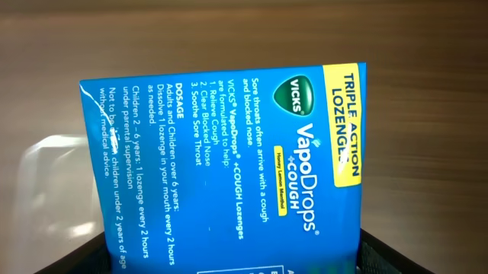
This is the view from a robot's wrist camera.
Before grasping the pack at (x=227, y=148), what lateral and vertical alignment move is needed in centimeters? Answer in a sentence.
Pointing the fingers straight at the pack calls for a shift of 0 cm left and 4 cm up.

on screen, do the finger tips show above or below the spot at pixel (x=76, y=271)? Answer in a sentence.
The finger tips appear above the spot at pixel (x=76, y=271) in the camera image.

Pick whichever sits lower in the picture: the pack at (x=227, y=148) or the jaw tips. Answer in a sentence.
In the picture, the jaw tips appear lower than the pack at (x=227, y=148).

